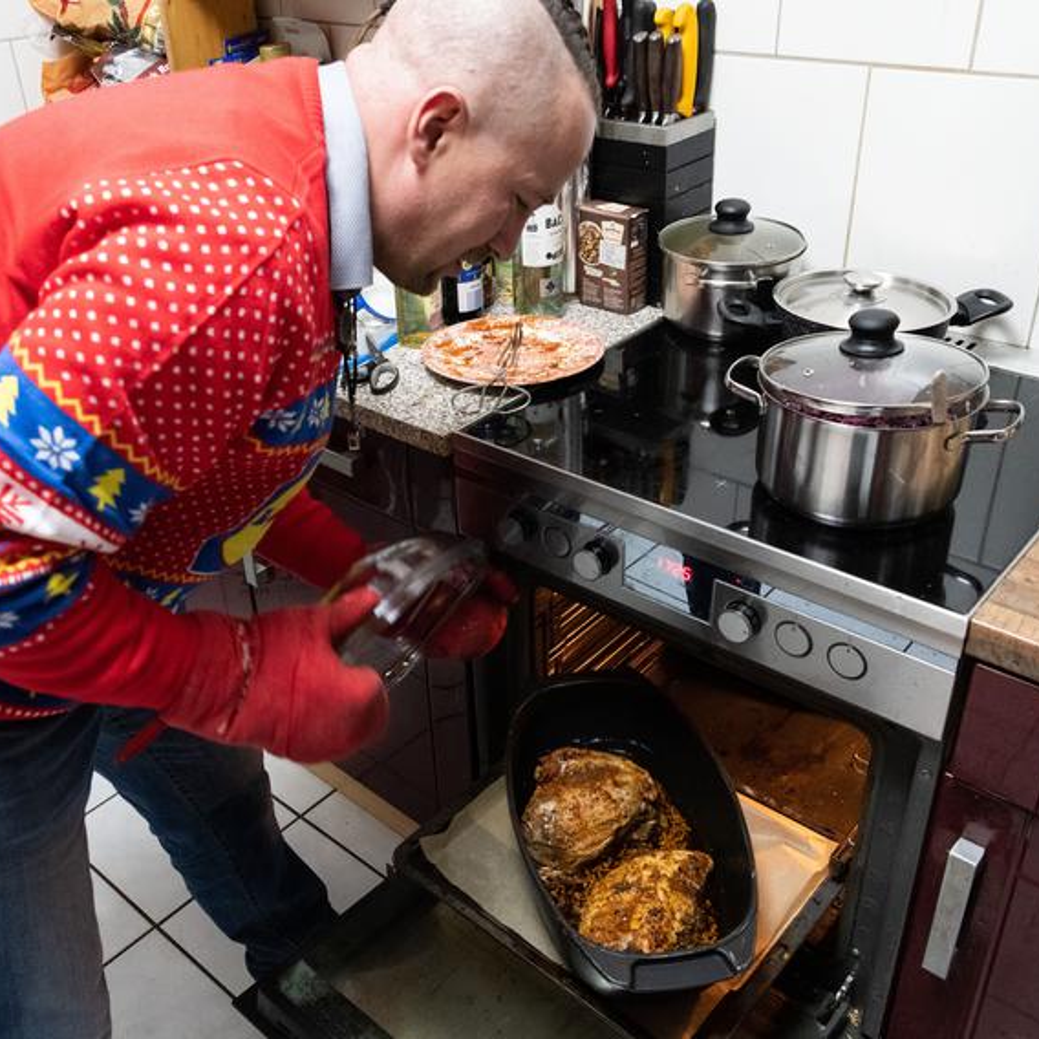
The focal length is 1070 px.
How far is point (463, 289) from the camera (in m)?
1.548
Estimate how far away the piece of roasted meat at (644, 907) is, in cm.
114.4
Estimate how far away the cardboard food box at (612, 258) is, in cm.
153.0
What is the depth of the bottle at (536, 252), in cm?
154.2
